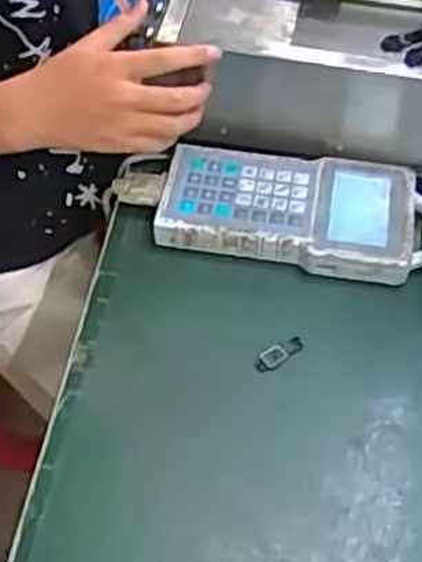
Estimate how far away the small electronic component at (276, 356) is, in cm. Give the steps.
Edges: (255, 367), (301, 340)
Actual size ≈ 4.0 cm
Size in the image = √((301 - 255)² + (367 - 340)²) = 53 px
Focal length ≈ 860 px
Depth = focal length × actual size / size in the image = 860 × 4.0 / 53 = 64.9 cm
